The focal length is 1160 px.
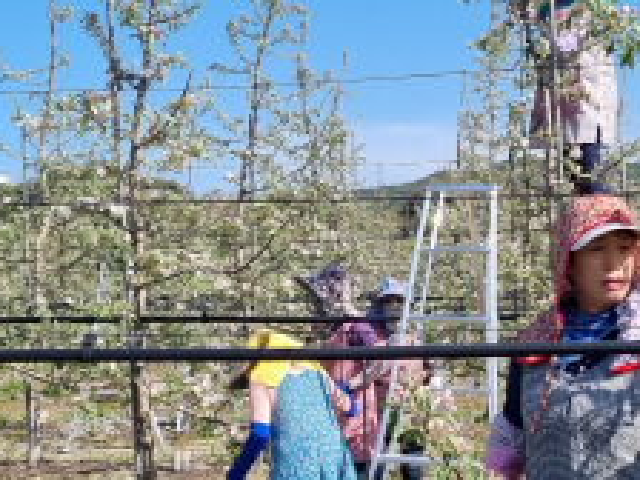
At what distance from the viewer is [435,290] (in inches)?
566

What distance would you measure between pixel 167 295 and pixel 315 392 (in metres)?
2.95

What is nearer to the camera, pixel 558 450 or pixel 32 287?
pixel 558 450

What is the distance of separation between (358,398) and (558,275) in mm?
4126

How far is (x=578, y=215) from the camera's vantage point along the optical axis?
2.44 m

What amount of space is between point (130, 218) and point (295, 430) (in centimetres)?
208

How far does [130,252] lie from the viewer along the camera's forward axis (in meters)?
6.44

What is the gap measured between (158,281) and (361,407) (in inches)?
53.1

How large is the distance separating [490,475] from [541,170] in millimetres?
5588

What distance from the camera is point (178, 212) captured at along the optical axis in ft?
25.0

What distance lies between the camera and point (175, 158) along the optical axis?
21.3 ft

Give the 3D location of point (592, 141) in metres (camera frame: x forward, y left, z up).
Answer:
(5.84, -1.39, 0.50)

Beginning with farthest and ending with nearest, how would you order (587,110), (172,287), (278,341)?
(172,287), (587,110), (278,341)

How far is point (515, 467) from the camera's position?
2643 mm

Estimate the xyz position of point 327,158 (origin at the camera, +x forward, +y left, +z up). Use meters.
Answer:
(13.44, -0.09, 0.93)

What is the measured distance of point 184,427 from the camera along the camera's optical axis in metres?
10.6

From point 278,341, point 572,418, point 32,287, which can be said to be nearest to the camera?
point 572,418

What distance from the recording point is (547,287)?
7.63m

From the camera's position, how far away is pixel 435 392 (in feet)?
14.5

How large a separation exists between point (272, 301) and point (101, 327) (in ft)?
11.2

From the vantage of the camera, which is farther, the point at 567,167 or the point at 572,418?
the point at 567,167

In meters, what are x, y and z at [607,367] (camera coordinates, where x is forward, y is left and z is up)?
(2.44, -0.62, -0.27)

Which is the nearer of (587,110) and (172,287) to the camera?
(587,110)
